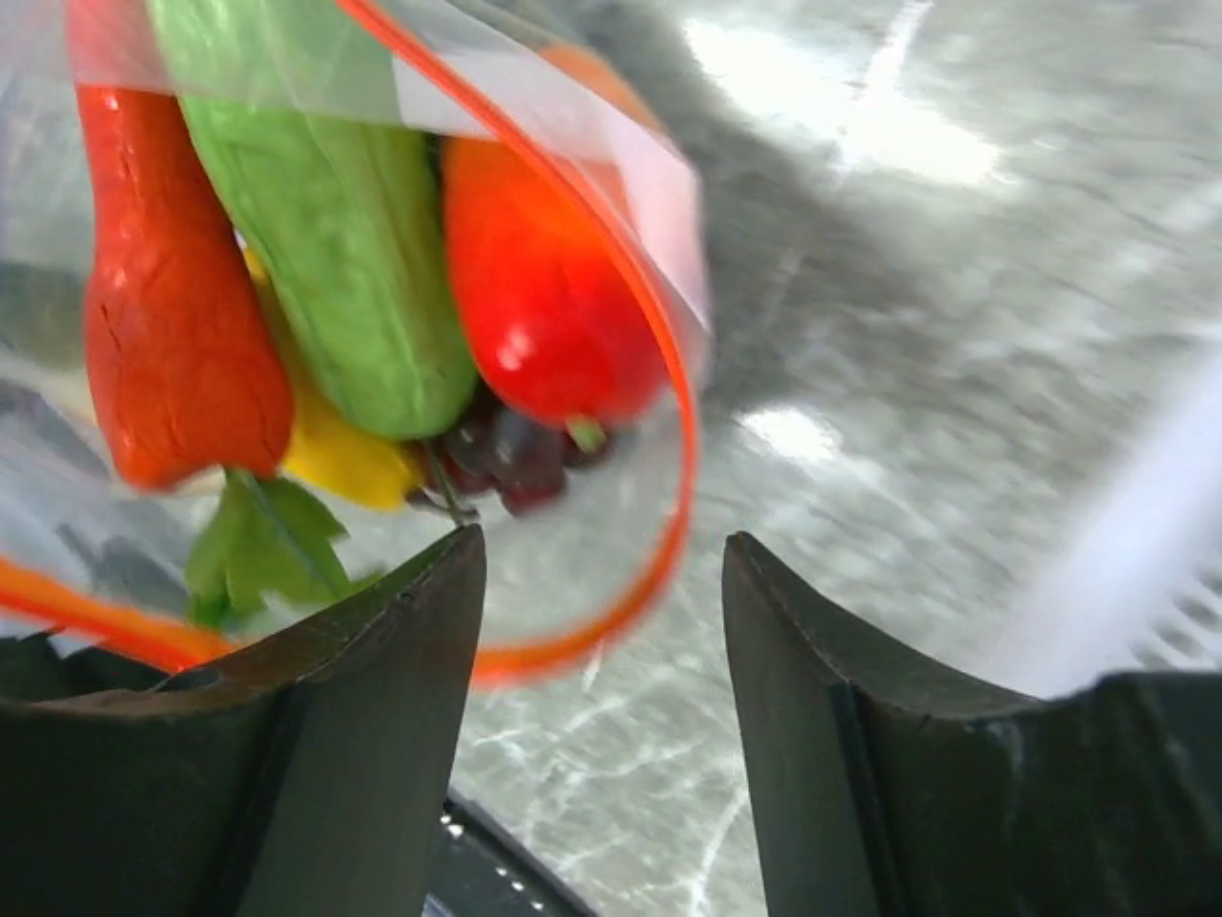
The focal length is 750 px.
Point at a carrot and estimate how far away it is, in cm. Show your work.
Position in the image: (188, 383)
Endpoints: (135, 90), (204, 469)
Size in pixels = sqrt((204 - 135)^2 + (469 - 90)^2) = 385 px
Actual size: about 8.5 cm
Distance from the camera = focal length * actual size / size in pixels = 750 * 8.5 / 385 = 16.6 cm
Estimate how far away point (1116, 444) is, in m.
0.211
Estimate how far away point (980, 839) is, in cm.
4.7
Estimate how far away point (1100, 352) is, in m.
0.208
